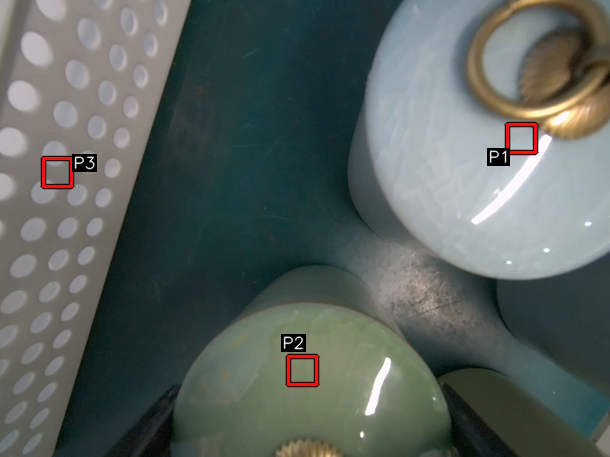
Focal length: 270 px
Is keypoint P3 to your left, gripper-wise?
Yes.
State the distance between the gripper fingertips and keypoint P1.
approx 3.6 inches
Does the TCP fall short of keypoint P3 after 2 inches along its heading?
No.
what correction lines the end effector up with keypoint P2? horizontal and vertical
That's 0.1 inches left and 1.2 inches up.
